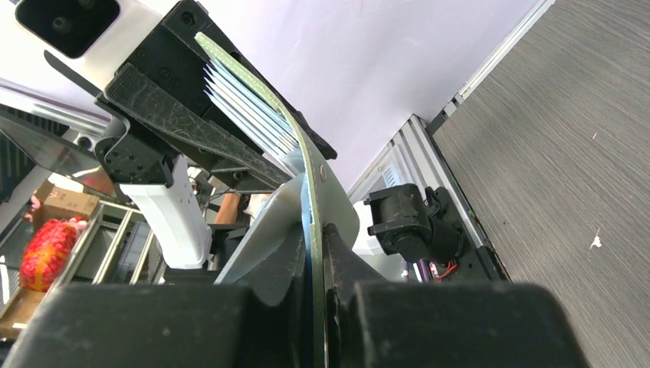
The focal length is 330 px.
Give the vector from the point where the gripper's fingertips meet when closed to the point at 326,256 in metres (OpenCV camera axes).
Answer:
(0.005, 0.003, -0.047)

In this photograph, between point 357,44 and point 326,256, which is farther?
point 357,44

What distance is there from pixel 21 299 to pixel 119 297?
4.21m

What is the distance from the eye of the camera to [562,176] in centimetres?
38.7

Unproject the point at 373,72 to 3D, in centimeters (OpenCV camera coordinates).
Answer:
(10.0, -21.9, 62.8)

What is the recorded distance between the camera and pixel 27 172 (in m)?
3.72

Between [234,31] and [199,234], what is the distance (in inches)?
13.70

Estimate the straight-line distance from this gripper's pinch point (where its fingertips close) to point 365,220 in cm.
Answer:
29.2

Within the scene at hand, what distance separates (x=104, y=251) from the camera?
11.961ft

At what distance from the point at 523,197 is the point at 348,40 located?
0.38 metres

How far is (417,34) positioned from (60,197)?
420.0 cm

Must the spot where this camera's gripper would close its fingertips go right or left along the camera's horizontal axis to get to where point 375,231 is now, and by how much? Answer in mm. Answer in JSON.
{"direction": "right", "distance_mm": 71}

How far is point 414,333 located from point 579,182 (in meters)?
0.44

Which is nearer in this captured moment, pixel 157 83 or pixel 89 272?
pixel 157 83

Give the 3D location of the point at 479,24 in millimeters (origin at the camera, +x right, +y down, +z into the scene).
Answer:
(276, -286, 573)

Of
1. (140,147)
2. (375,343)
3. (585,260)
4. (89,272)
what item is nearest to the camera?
(375,343)

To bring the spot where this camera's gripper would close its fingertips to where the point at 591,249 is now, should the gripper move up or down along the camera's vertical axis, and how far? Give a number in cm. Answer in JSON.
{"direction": "down", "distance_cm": 4.5}

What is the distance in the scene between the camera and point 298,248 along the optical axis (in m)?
0.11

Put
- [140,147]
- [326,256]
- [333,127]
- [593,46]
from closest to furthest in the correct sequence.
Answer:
[326,256] → [140,147] → [593,46] → [333,127]

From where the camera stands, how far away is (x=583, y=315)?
1.066ft

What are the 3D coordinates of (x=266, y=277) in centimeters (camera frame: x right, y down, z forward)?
(-1.4, 2.3, 8.3)

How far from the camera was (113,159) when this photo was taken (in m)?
0.30

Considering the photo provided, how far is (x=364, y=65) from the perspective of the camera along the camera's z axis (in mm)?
617

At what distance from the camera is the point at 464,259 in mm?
459

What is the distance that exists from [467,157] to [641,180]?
9.03 inches

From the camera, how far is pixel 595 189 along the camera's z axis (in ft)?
1.15
